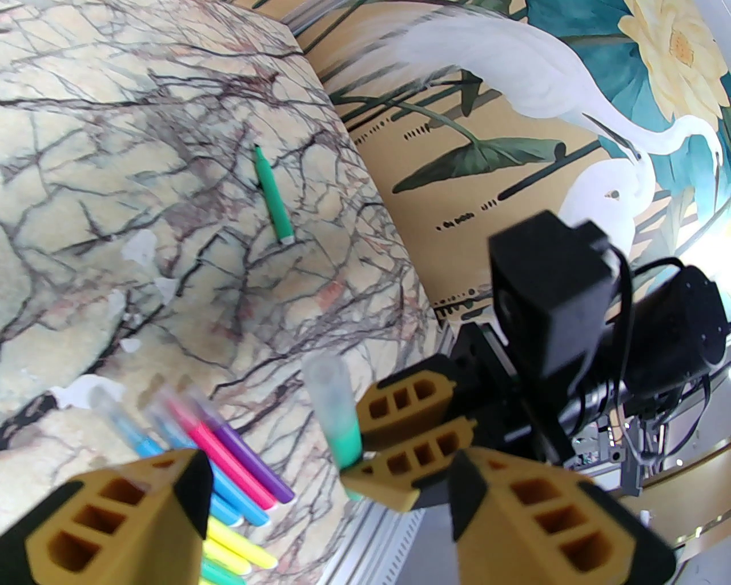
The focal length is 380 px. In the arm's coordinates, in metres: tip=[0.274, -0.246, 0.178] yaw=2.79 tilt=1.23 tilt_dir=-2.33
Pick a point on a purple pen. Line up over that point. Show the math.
Purple pen: at (212, 417)
Going straight down, the gripper lands at: (103, 456)
Offset right in the picture ≈ 0.074 m
Offset up in the picture ≈ 0.044 m
Picture right, in the arm's axes = (cos(yaw), sin(yaw)) = (cos(2.79), sin(2.79)) = (-0.939, 0.344)
Picture up, in the arm's axes = (-sin(yaw), cos(yaw)) = (-0.344, -0.939)
Move = offset right × picture right + offset up × picture up = 0.074 × (-0.939, 0.344) + 0.044 × (-0.344, -0.939) = (-0.085, -0.016) m
Goal = tip + move = (0.274, -0.246) + (-0.085, -0.016) = (0.189, -0.262) m
Length of the move = √((-0.085)² + (-0.016)²) = 0.086 m
Lined up to begin with (within 0.02 m)? 0.086 ≥ 0.02, so no
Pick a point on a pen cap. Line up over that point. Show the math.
Pen cap: at (326, 375)
Going straight down, the gripper lands at: (103, 456)
Offset right in the picture ≈ 0.014 m
Offset up in the picture ≈ 0.029 m
Picture right, in the arm's axes = (cos(yaw), sin(yaw)) = (cos(2.79), sin(2.79)) = (-0.939, 0.344)
Picture up, in the arm's axes = (-sin(yaw), cos(yaw)) = (-0.344, -0.939)
Move = offset right × picture right + offset up × picture up = 0.014 × (-0.939, 0.344) + 0.029 × (-0.344, -0.939) = (-0.023, -0.022) m
Goal = tip + move = (0.274, -0.246) + (-0.023, -0.022) = (0.251, -0.268) m
Length of the move = √((-0.023)² + (-0.022)²) = 0.032 m
Lined up to begin with (within 0.02 m)? 0.032 ≥ 0.02, so no
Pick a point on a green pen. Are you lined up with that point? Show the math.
Green pen: at (282, 228)
Going straight down, the gripper lands at: (103, 456)
Offset right in the picture ≈ 0.133 m
Offset up in the picture ≈ 0.251 m
Picture right, in the arm's axes = (cos(yaw), sin(yaw)) = (cos(2.79), sin(2.79)) = (-0.939, 0.344)
Picture up, in the arm's axes = (-sin(yaw), cos(yaw)) = (-0.344, -0.939)
Move = offset right × picture right + offset up × picture up = 0.133 × (-0.939, 0.344) + 0.251 × (-0.344, -0.939) = (-0.211, -0.190) m
Goal = tip + move = (0.274, -0.246) + (-0.211, -0.190) = (0.063, -0.436) m
Length of the move = √((-0.211)² + (-0.190)²) = 0.284 m
Lined up (within 0.02 m)? 0.284 ≥ 0.02, so no
